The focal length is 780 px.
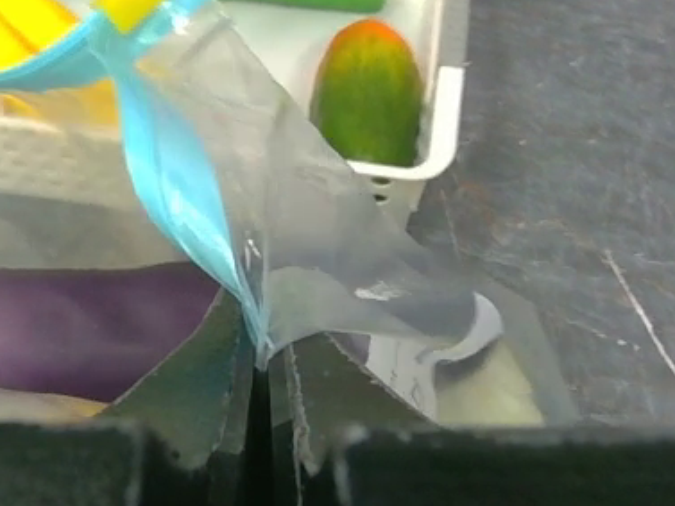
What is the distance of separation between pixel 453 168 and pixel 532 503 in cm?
40.5

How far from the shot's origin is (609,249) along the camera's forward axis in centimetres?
41.3

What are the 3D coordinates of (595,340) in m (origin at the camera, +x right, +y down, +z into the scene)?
(0.123, 0.042, 0.389)

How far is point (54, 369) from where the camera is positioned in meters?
0.187

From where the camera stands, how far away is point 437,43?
1.256ft

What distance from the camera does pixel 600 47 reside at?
478mm

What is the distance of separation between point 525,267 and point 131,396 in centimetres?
33.9

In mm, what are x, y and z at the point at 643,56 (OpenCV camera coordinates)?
(183, -119, 475)

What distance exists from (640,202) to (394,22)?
0.177 metres

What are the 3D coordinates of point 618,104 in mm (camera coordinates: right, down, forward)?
(162, -87, 458)

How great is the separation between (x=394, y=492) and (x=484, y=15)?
488 mm

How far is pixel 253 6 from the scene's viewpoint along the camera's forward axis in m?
0.475

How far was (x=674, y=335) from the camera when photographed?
1.288 feet

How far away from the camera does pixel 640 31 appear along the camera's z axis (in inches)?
19.11

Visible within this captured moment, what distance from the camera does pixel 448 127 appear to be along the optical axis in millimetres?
340

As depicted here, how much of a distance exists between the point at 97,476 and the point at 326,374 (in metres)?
0.063

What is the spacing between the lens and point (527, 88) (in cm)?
45.9
